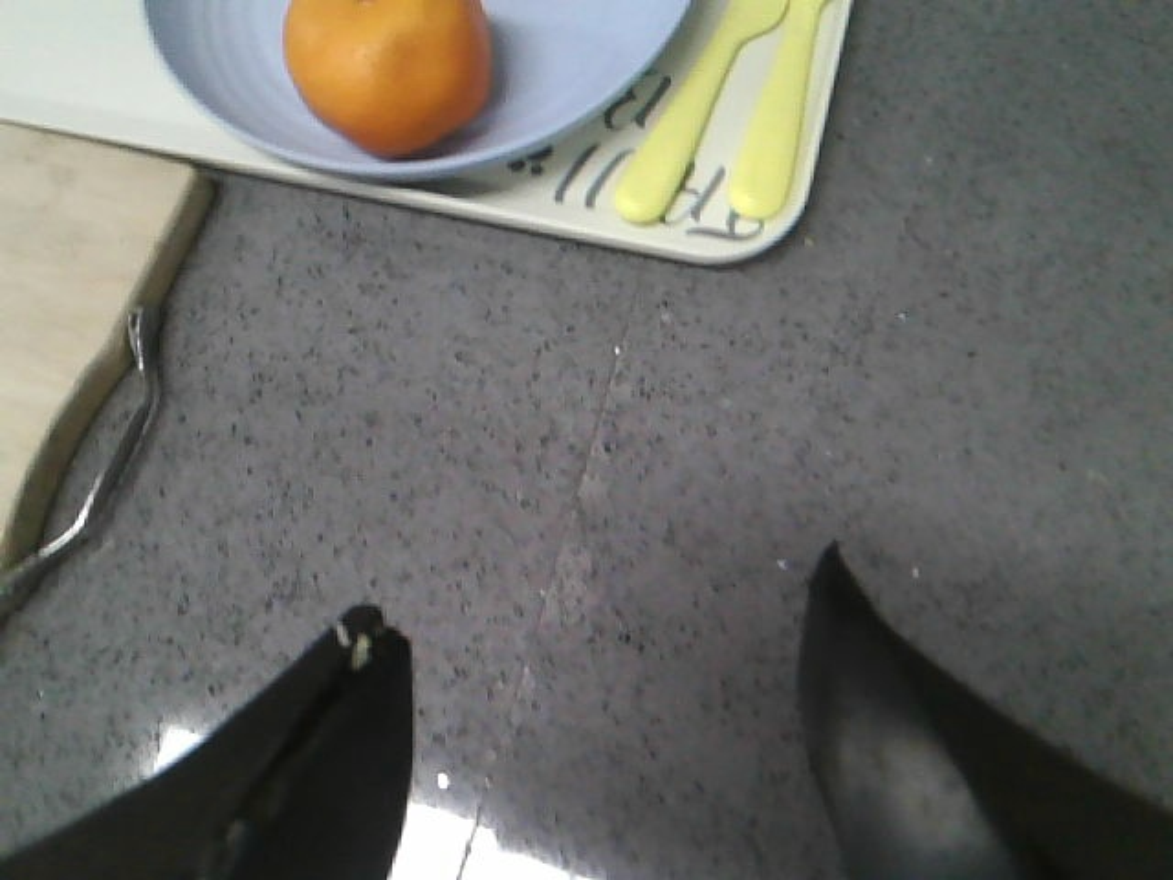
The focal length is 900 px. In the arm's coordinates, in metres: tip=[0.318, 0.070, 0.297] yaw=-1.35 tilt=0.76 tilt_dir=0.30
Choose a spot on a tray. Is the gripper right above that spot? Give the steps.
Tray: at (92, 77)
Spot straight below the gripper: (648, 747)
Offset right in the image ≈ -0.218 m
Offset up in the image ≈ 0.268 m
Image right, in the arm's axes = (cos(yaw), sin(yaw)) = (cos(-1.35), sin(-1.35)) = (0.219, -0.976)
Image up, in the arm's axes = (-sin(yaw), cos(yaw)) = (0.976, 0.219)
Move = offset right × image right + offset up × image up = -0.218 × (0.219, -0.976) + 0.268 × (0.976, 0.219) = (0.214, 0.271) m
Target = tip + move = (0.318, 0.070) + (0.214, 0.271) = (0.532, 0.341) m
Distance to move = √(0.214² + 0.271²) = 0.345 m
Lined up (within 0.02 m)? 0.345 ≥ 0.02, so no
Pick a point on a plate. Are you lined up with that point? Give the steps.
Plate: at (569, 55)
Spot straight below the gripper: (648, 747)
Offset right in the image ≈ -0.018 m
Offset up in the image ≈ 0.265 m
Image right, in the arm's axes = (cos(yaw), sin(yaw)) = (cos(-1.35), sin(-1.35)) = (0.219, -0.976)
Image up, in the arm's axes = (-sin(yaw), cos(yaw)) = (0.976, 0.219)
Move = offset right × image right + offset up × image up = -0.018 × (0.219, -0.976) + 0.265 × (0.976, 0.219) = (0.255, 0.076) m
Target = tip + move = (0.318, 0.070) + (0.255, 0.076) = (0.573, 0.146) m
Distance to move = √(0.255² + 0.076²) = 0.266 m
Lined up (within 0.02 m)? 0.266 ≥ 0.02, so no
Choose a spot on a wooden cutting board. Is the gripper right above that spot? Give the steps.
Wooden cutting board: at (99, 220)
Spot straight below the gripper: (648, 747)
Offset right in the image ≈ -0.194 m
Offset up in the image ≈ 0.189 m
Image right, in the arm's axes = (cos(yaw), sin(yaw)) = (cos(-1.35), sin(-1.35)) = (0.219, -0.976)
Image up, in the arm's axes = (-sin(yaw), cos(yaw)) = (0.976, 0.219)
Move = offset right × image right + offset up × image up = -0.194 × (0.219, -0.976) + 0.189 × (0.976, 0.219) = (0.142, 0.231) m
Target = tip + move = (0.318, 0.070) + (0.142, 0.231) = (0.460, 0.301) m
Distance to move = √(0.142² + 0.231²) = 0.271 m
Lined up (within 0.02 m)? 0.271 ≥ 0.02, so no
